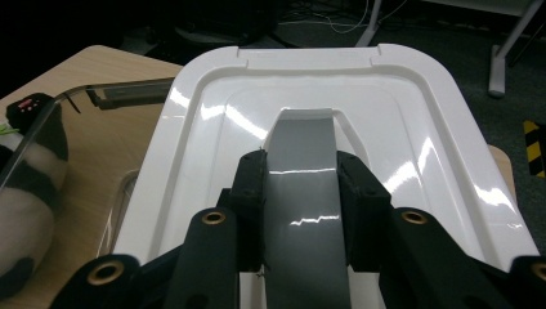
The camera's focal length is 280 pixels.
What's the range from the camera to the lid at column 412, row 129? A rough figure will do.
0.15 meters
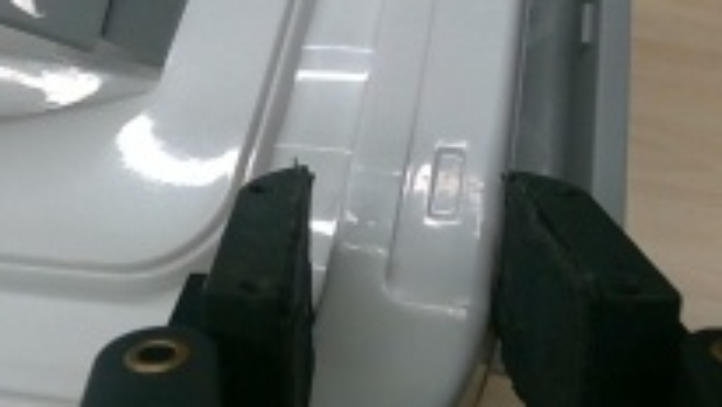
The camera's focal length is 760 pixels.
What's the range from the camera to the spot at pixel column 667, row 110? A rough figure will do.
0.27 meters
